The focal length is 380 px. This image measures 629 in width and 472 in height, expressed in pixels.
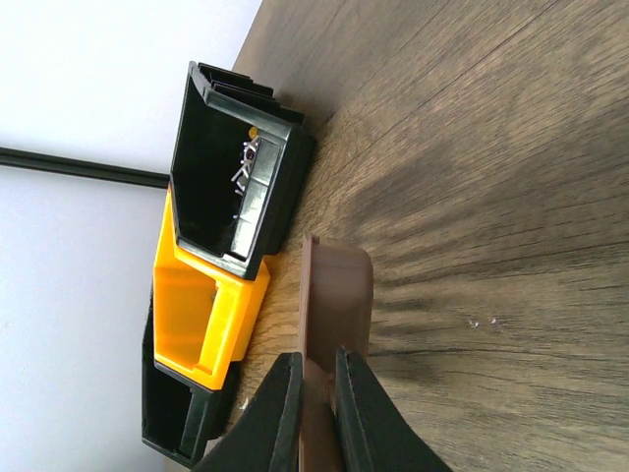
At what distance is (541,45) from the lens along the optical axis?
0.13 metres

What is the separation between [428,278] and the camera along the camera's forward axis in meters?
0.17

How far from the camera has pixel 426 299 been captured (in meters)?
0.17

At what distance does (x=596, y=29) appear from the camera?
0.374ft

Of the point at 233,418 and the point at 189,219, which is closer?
the point at 189,219

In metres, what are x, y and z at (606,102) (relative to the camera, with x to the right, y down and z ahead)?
(0.085, -0.038, 0.109)

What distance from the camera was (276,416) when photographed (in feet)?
0.21

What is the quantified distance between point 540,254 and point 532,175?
1.05 inches

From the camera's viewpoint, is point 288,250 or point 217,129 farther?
point 217,129

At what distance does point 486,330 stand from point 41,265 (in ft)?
2.93

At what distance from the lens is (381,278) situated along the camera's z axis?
0.19 m

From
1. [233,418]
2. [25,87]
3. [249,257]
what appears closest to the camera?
[249,257]

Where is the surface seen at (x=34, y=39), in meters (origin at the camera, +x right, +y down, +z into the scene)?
(-0.389, -0.275, 0.532)

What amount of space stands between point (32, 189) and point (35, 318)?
0.28 metres

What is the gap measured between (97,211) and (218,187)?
59.9 cm

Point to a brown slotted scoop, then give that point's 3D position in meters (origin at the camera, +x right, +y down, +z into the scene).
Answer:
(339, 296), at (0.008, 0.018, 0.117)

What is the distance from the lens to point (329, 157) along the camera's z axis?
10.13 inches

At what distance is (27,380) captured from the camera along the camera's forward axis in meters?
0.71
